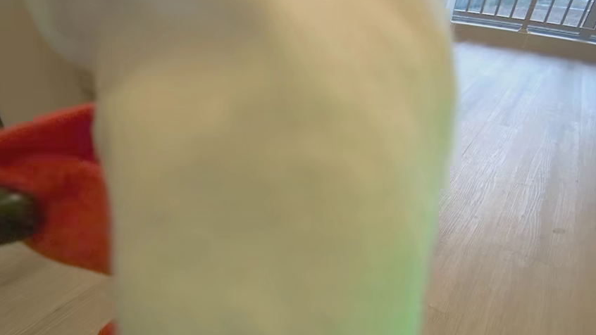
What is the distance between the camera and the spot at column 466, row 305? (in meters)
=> Roughly 0.748 meters from the viewpoint.
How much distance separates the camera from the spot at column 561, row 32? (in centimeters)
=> Estimated at 329.3 centimeters.
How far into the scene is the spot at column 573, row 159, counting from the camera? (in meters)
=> Somewhere near 1.420 meters.
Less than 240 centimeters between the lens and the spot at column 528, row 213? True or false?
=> True.
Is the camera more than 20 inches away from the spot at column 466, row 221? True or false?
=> True.
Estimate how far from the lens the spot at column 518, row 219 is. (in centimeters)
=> Depth: 104.2 centimeters.
